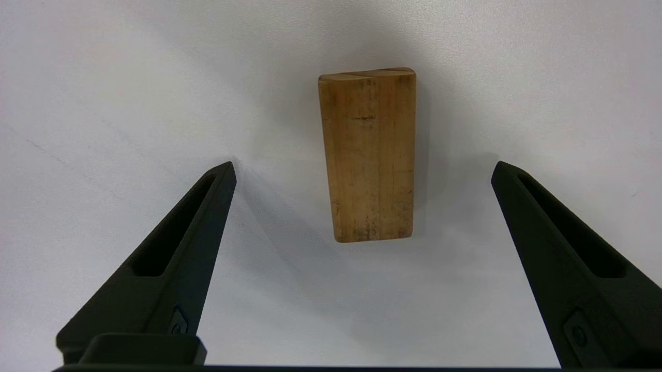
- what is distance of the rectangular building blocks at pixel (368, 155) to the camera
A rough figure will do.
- 118 mm
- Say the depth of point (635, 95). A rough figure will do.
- 135 mm
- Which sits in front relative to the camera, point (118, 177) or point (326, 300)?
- point (118, 177)
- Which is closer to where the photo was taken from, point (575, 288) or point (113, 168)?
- point (575, 288)
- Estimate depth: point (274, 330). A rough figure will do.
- 189 mm
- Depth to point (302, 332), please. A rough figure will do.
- 191 mm
